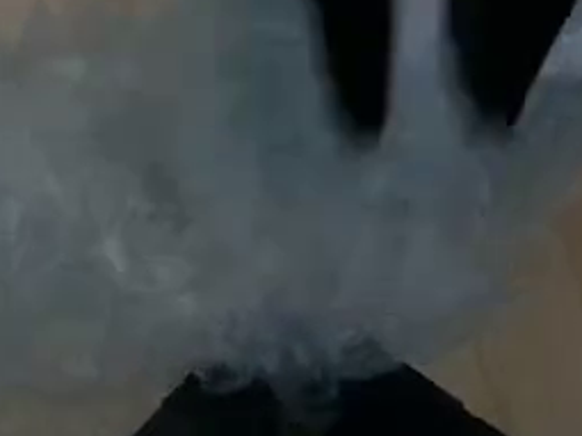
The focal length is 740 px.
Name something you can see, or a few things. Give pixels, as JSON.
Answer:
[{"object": "bubble wrap", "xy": [284, 334]}]

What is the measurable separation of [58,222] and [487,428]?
186 mm

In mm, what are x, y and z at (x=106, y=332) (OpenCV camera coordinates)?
(-57, 35, 224)

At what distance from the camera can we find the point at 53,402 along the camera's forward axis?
216mm

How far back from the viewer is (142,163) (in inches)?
9.48

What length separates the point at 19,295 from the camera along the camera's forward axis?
0.223 metres

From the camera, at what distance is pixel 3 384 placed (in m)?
0.214

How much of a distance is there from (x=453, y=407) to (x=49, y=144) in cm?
19.2

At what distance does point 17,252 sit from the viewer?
0.741 ft

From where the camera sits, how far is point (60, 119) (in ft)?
0.789

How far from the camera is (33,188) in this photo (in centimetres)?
23.2

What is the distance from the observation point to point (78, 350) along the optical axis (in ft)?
0.726

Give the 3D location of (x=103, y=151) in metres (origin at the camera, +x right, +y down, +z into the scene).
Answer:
(-0.062, -0.022, 0.240)
